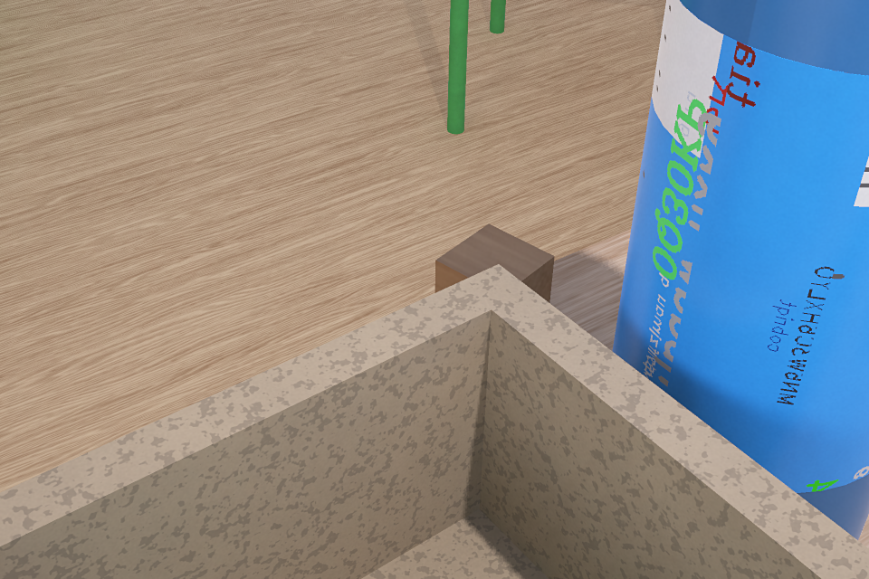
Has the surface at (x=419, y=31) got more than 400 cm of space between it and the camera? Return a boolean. false
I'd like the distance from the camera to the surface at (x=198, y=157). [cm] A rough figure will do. 171
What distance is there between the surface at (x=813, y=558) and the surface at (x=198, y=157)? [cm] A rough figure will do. 159
